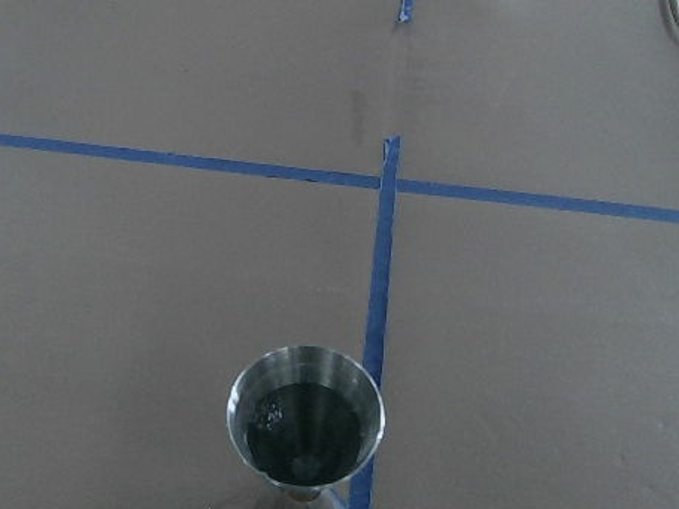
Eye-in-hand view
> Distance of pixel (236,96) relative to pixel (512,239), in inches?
8.0 in
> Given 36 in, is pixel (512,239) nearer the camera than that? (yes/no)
yes
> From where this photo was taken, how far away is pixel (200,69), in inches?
19.0 in
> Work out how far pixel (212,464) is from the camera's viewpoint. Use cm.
31.2 cm
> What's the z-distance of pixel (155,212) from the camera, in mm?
403 mm
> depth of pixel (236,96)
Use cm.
46.8 cm
